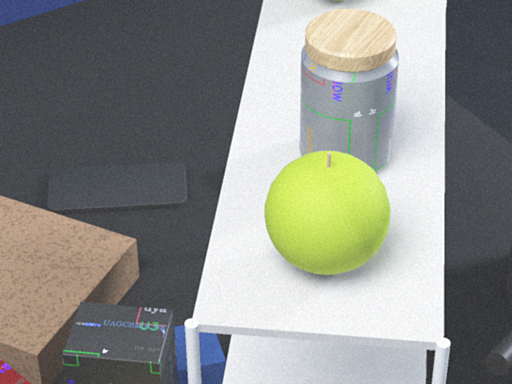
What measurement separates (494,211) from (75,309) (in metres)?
0.496

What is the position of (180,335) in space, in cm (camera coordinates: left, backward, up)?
(7.1, -120.3, -13.4)

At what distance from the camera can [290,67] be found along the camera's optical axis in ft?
3.417

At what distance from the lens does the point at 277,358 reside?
1.029 metres

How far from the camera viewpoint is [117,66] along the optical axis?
169.7 cm

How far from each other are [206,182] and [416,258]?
0.668m

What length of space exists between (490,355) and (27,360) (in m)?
0.437

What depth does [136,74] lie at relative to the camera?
5.522 feet

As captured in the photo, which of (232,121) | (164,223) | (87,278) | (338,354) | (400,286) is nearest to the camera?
(400,286)

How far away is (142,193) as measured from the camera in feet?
4.837

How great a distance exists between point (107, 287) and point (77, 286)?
0.125ft

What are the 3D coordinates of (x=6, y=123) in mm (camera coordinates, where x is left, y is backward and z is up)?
(309, -1598, 85)

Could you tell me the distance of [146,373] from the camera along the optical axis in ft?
3.418

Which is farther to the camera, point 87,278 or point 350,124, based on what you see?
point 87,278

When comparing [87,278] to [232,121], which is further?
[232,121]

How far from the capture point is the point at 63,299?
1270mm

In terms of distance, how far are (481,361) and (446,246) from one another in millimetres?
173

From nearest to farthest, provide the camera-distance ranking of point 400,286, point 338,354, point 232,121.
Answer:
point 400,286 < point 338,354 < point 232,121

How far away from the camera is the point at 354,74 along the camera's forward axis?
870 mm

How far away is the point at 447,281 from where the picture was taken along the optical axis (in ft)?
4.481

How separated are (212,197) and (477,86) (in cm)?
158.0

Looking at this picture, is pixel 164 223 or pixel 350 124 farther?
pixel 164 223

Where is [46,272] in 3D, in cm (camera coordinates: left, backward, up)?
(21.1, -130.2, -8.1)
